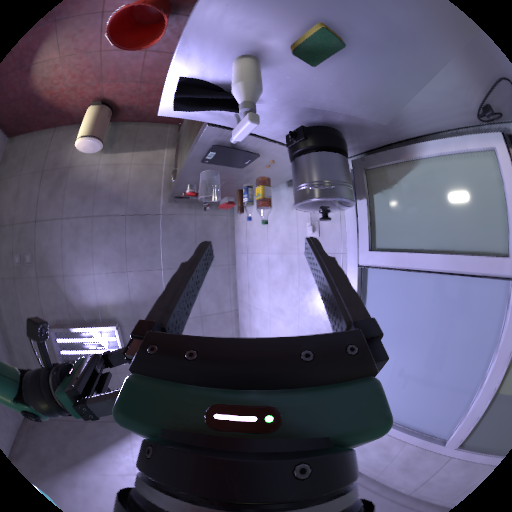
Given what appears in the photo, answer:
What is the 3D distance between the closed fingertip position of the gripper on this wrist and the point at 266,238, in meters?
1.195

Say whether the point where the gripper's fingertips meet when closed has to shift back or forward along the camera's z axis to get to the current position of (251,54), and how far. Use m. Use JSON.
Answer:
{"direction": "forward", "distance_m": 0.077}

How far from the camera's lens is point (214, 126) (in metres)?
0.533

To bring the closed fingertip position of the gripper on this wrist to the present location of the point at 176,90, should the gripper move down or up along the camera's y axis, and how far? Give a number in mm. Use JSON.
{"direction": "up", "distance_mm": 382}

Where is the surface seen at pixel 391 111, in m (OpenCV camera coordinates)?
(0.413, -0.440, 0.366)

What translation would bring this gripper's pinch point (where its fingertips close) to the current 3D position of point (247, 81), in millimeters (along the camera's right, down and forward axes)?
(-17, -305, 78)

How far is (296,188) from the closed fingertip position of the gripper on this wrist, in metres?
0.490

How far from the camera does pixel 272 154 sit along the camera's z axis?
762 mm

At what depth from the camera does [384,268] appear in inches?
24.90

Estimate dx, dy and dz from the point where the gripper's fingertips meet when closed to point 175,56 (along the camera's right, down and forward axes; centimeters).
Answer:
(-16.9, -40.6, 5.1)

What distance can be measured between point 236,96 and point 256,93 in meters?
0.037

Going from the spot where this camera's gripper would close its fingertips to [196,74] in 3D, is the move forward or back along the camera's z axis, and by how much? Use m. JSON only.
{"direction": "forward", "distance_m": 0.121}

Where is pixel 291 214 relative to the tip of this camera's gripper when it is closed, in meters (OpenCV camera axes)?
(0.209, -0.240, 0.951)

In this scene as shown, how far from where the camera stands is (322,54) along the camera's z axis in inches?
8.29

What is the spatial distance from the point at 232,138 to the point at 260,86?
120mm

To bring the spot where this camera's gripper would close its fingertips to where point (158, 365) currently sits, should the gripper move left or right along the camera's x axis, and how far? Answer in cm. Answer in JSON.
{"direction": "left", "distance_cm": 3.4}

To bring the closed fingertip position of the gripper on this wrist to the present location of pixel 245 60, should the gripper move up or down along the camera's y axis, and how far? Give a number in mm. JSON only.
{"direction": "up", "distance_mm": 380}

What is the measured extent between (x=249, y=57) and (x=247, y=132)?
0.193 metres

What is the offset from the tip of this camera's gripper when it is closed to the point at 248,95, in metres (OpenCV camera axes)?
(-0.015, -0.276, 0.091)

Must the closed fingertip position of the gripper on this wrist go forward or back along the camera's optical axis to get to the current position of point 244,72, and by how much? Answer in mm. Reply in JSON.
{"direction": "forward", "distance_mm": 76}
